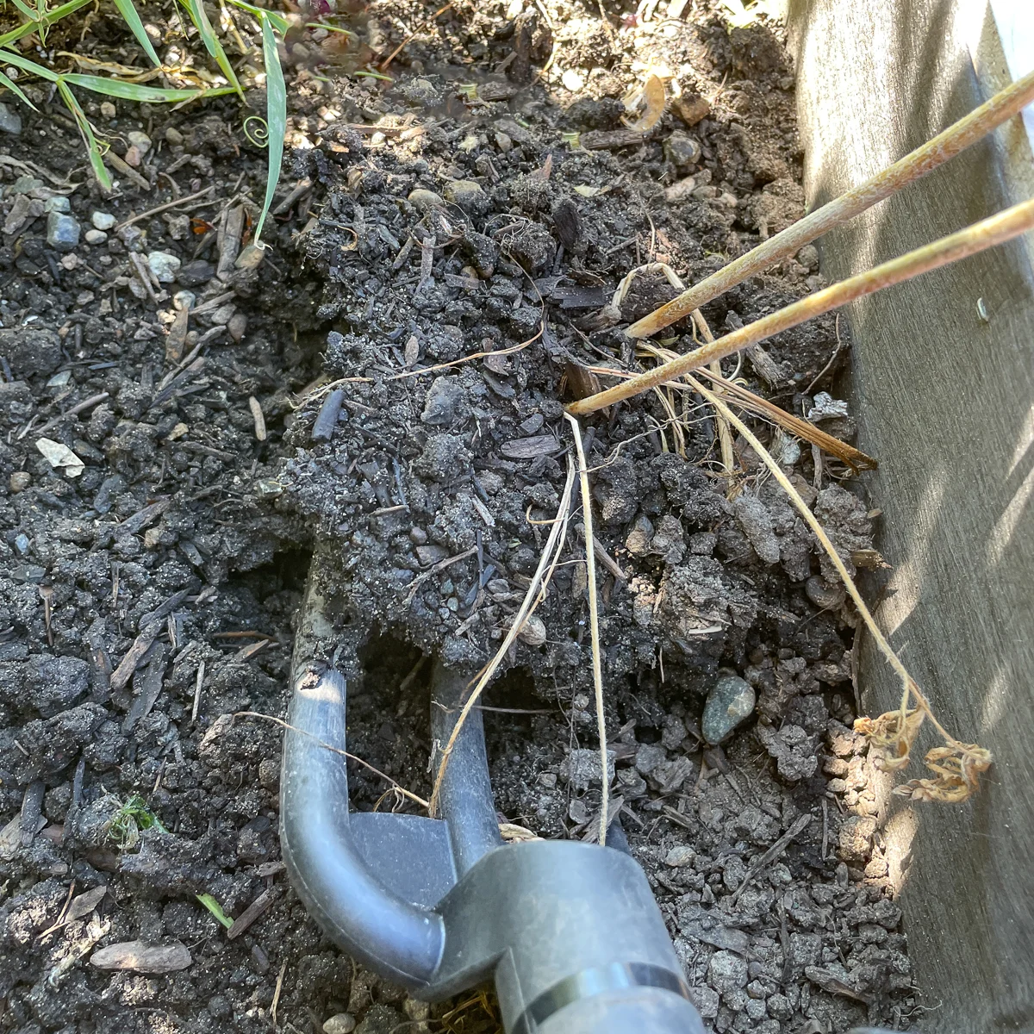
The green grass blade @ [272, 117] — how wide is it in reality? Answer in cm. Tell me briefly.

Something like 0.8 centimeters.

The thin dried root @ [593, 626] — how wide is it in reality? Answer in cm. Tell me briefly.

Something like 0.4 centimeters.

The gray rounded stone @ [727, 707] — how wide is it in reality? Answer in cm. Tell me briefly.

Something like 1.8 centimeters.

The dry brown leaf fragment @ [891, 738] — how wide is it in reality? Answer in cm. Tell me briefly.

Something like 2.1 centimeters.

The thin dried root @ [593, 626] — depth? Answer in cm. Tell me briefly.

Roughly 43.0 centimeters from the viewpoint.

nearer the camera? the green grass blade @ [272, 117] or the dry brown leaf fragment @ [891, 738]
Tell me briefly.

The dry brown leaf fragment is nearer the lens.

What is the true length of the thin dried root @ [593, 626], not its size in pixels? Answer in cm. Tell me briefly.

I make the thin dried root @ [593, 626] about 16.1 centimeters.

